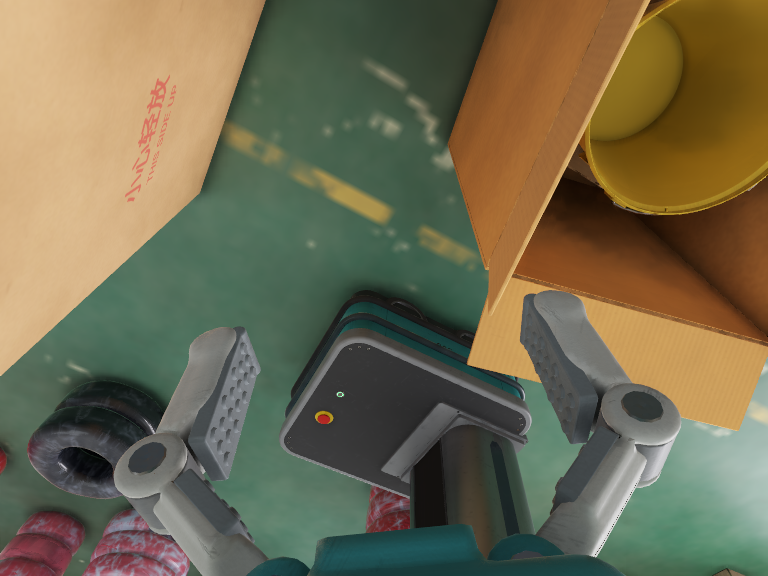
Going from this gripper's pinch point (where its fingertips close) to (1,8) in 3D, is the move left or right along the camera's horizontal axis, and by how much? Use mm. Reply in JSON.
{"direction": "left", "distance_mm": 277}

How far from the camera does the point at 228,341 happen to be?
4.32 inches

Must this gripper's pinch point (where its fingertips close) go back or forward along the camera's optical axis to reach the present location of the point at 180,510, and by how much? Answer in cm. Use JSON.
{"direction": "back", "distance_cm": 4.2}

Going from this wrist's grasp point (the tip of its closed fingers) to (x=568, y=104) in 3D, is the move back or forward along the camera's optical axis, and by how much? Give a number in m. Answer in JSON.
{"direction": "forward", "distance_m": 0.314}

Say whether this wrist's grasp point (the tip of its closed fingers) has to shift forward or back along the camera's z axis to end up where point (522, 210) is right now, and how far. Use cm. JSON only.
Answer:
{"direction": "forward", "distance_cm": 35.1}

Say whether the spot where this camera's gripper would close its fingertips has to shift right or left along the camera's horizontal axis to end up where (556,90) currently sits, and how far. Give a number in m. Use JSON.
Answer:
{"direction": "right", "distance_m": 0.184}

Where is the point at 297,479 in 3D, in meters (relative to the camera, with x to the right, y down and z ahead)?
(-0.338, 0.747, 1.780)

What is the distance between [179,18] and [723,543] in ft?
8.361

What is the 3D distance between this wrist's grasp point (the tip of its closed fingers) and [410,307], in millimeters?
1180

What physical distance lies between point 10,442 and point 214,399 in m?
2.211

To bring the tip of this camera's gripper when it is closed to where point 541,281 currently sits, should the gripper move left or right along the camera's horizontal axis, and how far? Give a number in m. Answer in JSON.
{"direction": "right", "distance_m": 0.199}

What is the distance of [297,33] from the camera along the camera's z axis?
3.182 feet

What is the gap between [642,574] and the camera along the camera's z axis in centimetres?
204.4

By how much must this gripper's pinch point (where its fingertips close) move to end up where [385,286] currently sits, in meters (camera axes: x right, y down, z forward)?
(0.004, -0.015, 1.176)

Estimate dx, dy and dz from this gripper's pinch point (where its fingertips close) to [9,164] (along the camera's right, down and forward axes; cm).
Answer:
(-34.3, -12.4, 29.7)

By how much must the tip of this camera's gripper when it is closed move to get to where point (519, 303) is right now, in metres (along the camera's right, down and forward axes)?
(0.170, 0.008, 0.455)

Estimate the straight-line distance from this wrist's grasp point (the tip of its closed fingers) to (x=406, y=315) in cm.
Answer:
110.3

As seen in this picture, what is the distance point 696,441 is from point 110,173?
187.2cm

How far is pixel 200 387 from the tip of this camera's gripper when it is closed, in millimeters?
47

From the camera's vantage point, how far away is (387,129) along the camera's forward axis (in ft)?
3.500
